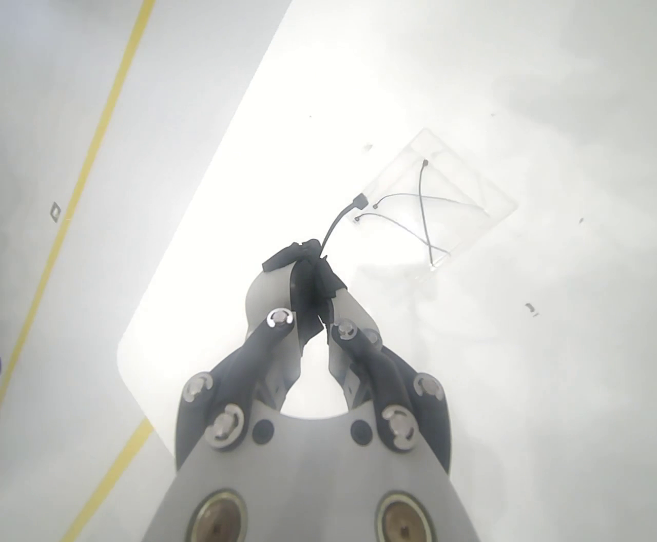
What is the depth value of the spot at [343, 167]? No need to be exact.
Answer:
About 25 centimeters.
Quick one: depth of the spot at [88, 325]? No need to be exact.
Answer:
It's about 166 centimeters away.
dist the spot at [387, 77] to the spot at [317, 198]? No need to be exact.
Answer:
Roughly 14 centimeters in a straight line.
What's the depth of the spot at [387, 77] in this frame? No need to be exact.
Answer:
Maybe 23 centimeters.
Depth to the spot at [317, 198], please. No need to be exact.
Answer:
It's about 27 centimeters away.
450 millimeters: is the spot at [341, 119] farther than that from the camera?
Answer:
No.
